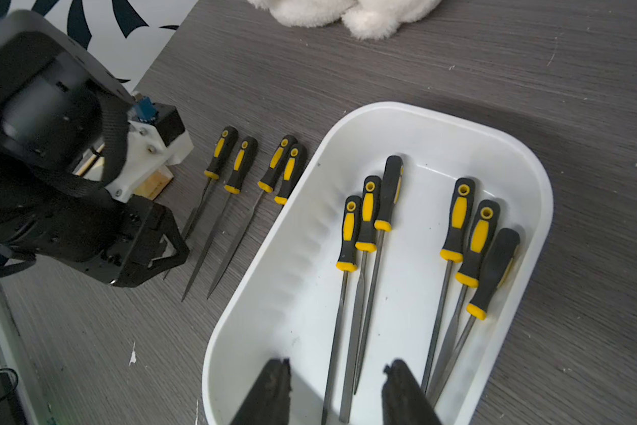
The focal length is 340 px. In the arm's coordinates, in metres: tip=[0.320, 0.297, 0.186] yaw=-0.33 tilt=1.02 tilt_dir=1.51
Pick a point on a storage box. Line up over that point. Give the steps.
Storage box: at (539, 190)
Spot straight below the gripper: (442, 380)
Gap right in the image ≈ 0.076 m
Gap up in the image ≈ 0.089 m
Image right, in the arm's axes = (cos(yaw), sin(yaw)) = (cos(-0.33), sin(-0.33)) = (0.946, -0.324)
Image up, in the arm's axes = (-sin(yaw), cos(yaw)) = (0.324, 0.946)
Move = gap right * image right + gap up * image up = 0.076 * (0.946, -0.324) + 0.089 * (0.324, 0.946) = (0.101, 0.060) m
Goal = tip + move = (0.320, 0.297) + (0.101, 0.060) = (0.421, 0.357) m
Length of the move = sqrt(0.101^2 + 0.060^2) = 0.117 m
Lined up before the move (within 0.02 m)? 0.117 >= 0.02, so no
